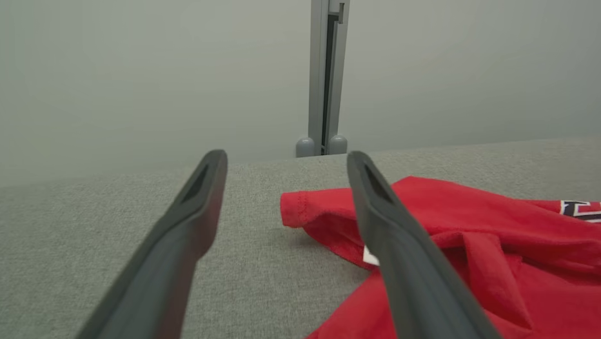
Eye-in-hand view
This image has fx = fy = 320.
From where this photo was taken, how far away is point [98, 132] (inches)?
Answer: 23.3 inches
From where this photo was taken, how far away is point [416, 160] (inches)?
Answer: 14.5 inches
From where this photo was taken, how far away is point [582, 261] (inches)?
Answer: 8.9 inches
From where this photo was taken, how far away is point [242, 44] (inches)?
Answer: 21.2 inches
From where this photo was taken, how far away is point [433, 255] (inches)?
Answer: 2.8 inches
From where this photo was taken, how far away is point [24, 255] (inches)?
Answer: 9.9 inches
